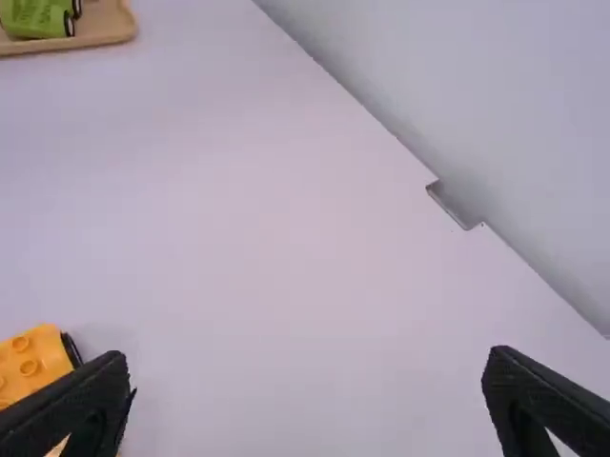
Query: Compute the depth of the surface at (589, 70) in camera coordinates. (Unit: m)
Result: 0.298 meters
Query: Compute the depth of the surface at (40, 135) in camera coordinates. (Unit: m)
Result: 0.328 meters
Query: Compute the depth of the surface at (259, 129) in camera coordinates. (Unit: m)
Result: 0.400 meters
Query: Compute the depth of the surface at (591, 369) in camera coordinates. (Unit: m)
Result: 0.318 meters
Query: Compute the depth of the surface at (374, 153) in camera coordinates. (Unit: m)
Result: 0.421 meters
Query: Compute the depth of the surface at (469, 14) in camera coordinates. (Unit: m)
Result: 0.355 meters
